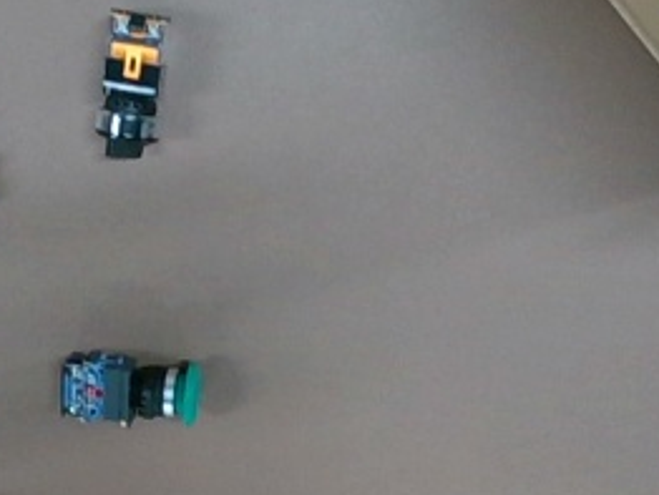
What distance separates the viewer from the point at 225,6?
21.34 inches

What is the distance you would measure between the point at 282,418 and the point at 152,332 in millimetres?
96

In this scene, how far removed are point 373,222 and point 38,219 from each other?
193mm

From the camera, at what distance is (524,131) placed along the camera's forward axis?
1.861ft

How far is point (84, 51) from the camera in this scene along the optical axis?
541mm

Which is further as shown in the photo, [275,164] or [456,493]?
[456,493]

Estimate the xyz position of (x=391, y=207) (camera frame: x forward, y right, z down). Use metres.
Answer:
(0.570, 0.034, -0.022)

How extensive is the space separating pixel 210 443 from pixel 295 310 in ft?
0.327

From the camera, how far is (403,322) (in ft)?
1.917

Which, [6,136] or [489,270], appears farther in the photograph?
[489,270]

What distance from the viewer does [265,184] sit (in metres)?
0.563

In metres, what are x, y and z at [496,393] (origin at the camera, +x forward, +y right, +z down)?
(0.597, 0.101, 0.090)

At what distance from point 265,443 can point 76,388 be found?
0.399 feet

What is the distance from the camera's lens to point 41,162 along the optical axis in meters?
0.550

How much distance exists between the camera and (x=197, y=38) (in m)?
0.544

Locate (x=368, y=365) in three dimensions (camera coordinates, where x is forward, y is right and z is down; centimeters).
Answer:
(58.8, 2.3, 7.2)

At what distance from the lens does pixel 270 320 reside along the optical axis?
1.897 ft

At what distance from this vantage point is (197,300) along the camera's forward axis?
57.2 centimetres

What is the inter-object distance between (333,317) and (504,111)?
0.152 m

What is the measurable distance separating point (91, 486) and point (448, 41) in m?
0.339

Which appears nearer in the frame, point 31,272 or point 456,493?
point 31,272
